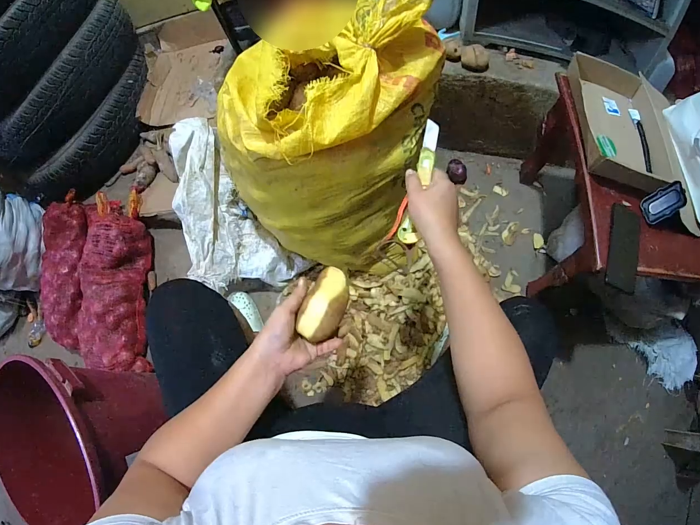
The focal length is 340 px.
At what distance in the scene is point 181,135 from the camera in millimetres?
732

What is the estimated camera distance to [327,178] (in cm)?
57.7

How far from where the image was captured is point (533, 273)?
2.866ft

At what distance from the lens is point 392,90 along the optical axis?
1.559ft

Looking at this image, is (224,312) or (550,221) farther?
(550,221)

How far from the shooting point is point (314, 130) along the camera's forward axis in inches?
17.94

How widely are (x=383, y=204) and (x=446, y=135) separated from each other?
407 millimetres

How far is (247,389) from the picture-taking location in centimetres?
35.8

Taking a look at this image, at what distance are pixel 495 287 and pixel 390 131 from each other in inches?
21.95

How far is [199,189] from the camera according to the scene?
0.726 meters

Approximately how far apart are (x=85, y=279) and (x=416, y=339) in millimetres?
986

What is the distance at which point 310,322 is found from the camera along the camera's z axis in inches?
15.59

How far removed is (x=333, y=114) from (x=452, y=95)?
468 millimetres

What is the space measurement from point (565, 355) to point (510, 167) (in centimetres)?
58.4

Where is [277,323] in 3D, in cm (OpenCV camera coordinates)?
(-8.3, 7.1, 38.8)

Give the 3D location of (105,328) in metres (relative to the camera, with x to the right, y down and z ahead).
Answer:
(-0.708, 0.201, 0.806)

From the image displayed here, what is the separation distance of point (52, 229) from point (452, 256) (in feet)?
4.122

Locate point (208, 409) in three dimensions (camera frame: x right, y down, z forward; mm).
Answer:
(-155, 168, 338)

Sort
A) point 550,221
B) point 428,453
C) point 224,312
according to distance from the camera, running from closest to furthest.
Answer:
point 428,453 → point 224,312 → point 550,221

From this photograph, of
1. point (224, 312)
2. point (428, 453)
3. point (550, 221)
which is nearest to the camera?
point (428, 453)

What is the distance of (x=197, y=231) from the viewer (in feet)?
2.457

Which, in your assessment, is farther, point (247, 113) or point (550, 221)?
point (550, 221)
